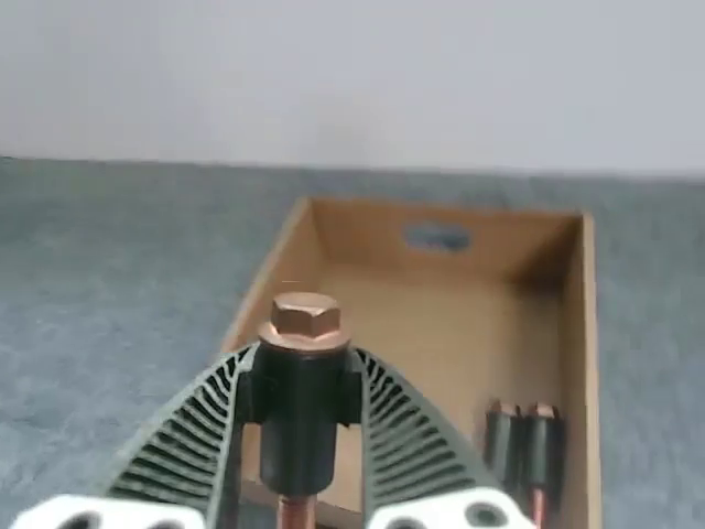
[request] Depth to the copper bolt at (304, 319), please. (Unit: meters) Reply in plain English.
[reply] The distance between the lens and the copper bolt at (304, 319) is 0.113 meters.
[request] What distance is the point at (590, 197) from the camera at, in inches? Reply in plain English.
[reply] The point at (590, 197) lies at roughly 15.7 inches from the camera.
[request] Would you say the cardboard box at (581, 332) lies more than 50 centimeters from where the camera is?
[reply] Nope.
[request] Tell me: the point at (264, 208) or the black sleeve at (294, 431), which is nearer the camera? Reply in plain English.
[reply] Of the point at (264, 208) and the black sleeve at (294, 431), the shallower in depth is the black sleeve at (294, 431).
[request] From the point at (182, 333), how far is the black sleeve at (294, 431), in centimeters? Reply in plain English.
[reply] The 3D distance between the point at (182, 333) and the black sleeve at (294, 431) comes to 28.7 centimeters.
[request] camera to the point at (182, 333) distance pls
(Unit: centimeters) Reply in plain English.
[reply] Relative to the camera, the point at (182, 333) sits at a depth of 37.8 centimeters.
